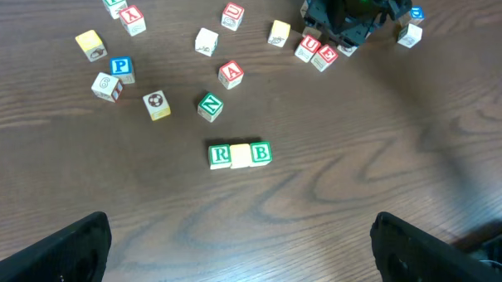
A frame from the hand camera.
**Question:** If you pan a magnifier upward starting at the photo's bottom edge, which of the pale yellow cube at [241, 149] or the pale yellow-faced cube at [280, 32] does it pass over first?
a. the pale yellow cube
b. the pale yellow-faced cube
**Answer:** a.

**Question:** If you convert top-origin pixel y to y-up coordinates using y' = height - y, which has the smaller y', the pale yellow cube at [241, 149] or the pale yellow-faced cube at [280, 32]?
a. the pale yellow-faced cube
b. the pale yellow cube
**Answer:** b.

